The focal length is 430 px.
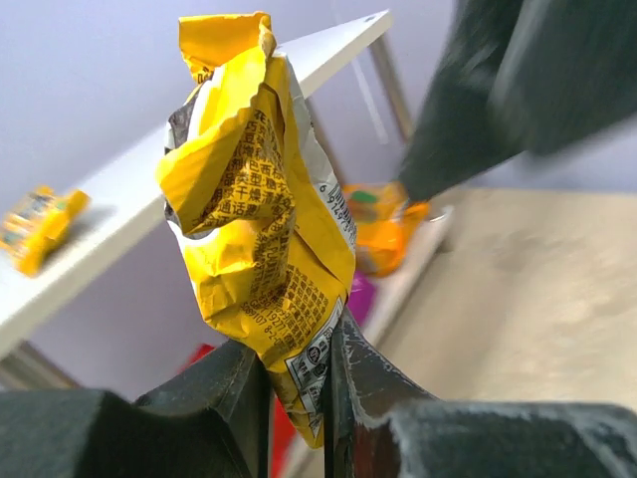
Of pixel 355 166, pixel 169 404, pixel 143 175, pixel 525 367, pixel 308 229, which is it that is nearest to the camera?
pixel 169 404

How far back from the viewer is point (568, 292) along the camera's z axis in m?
0.510

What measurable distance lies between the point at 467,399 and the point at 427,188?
383 mm

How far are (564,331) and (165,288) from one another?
0.515m

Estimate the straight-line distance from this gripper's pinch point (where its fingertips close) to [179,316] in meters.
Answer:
0.530

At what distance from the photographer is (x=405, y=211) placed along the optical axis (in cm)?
54.6

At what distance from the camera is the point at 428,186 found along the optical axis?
0.153 metres

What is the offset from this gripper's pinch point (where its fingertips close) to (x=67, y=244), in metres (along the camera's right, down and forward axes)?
(-0.171, -0.023, 0.152)

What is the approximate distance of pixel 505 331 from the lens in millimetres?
504

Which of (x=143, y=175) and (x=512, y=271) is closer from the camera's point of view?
(x=143, y=175)

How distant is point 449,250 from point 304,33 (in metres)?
0.419

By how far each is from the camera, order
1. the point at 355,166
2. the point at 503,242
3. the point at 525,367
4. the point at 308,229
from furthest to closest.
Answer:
the point at 355,166
the point at 503,242
the point at 525,367
the point at 308,229

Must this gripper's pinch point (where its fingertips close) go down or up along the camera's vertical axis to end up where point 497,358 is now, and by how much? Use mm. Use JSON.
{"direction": "down", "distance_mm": 111}

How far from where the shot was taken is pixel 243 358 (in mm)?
95

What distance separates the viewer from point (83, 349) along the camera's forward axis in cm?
54.2

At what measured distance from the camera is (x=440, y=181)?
15.3cm

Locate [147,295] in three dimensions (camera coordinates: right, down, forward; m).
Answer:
(-0.236, 0.078, 0.594)

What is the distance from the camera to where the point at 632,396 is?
1.289 ft

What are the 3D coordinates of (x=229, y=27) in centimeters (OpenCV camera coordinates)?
(-1.7, -4.1, 8.3)

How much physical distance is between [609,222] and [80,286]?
619 mm

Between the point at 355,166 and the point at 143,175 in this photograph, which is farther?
the point at 355,166

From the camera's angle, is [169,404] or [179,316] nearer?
[169,404]

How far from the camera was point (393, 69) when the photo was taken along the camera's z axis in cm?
50.8

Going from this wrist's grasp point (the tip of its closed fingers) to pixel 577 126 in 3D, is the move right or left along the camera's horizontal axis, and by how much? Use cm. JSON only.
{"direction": "right", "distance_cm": 3.9}

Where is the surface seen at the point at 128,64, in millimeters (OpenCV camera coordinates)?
(-236, -217, 535)

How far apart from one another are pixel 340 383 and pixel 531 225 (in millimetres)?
623

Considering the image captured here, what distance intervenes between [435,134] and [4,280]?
0.304 m
